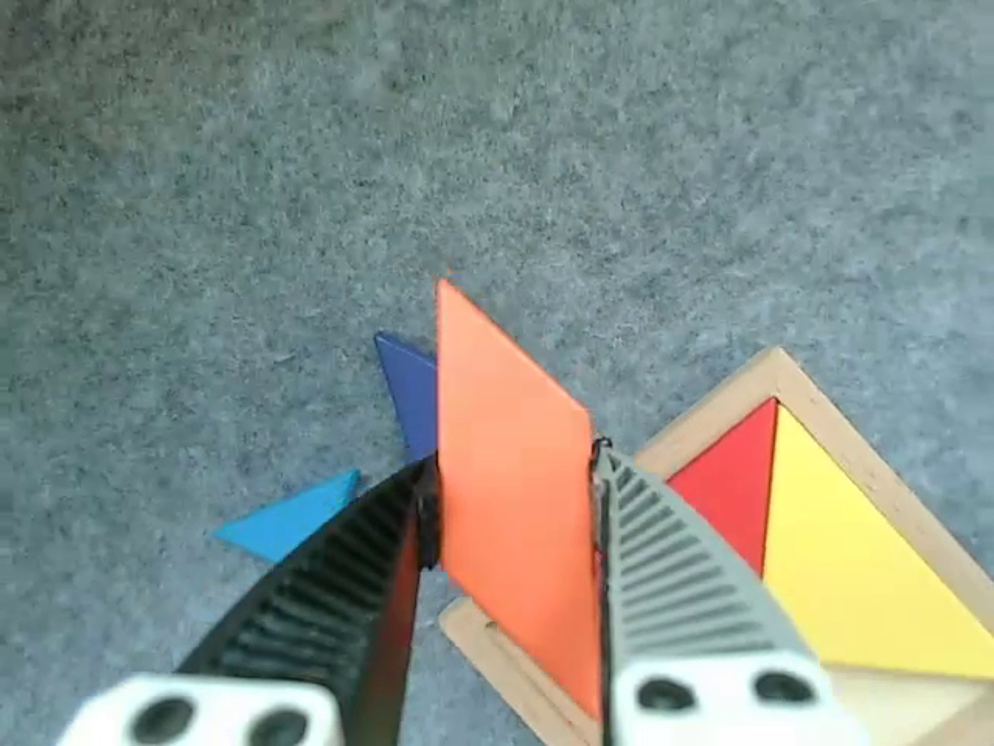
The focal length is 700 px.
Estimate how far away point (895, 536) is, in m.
0.181
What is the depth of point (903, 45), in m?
0.179
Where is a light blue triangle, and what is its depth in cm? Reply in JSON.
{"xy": [274, 529], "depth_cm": 20.4}
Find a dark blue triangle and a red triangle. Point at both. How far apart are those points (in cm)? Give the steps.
Dark blue triangle: at (409, 369), depth ≈ 19.7 cm
Red triangle: at (726, 482), depth ≈ 18.5 cm
Gap in the image plane ≈ 9.0 cm
Depth gap = 19.7 - 18.5 = 1.2 cm
Distance = sqrt(gap in the image plane^2 + depth gap^2) = sqrt(9.0^2 + 1.2^2) = 9.1 cm
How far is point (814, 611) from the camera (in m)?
0.185
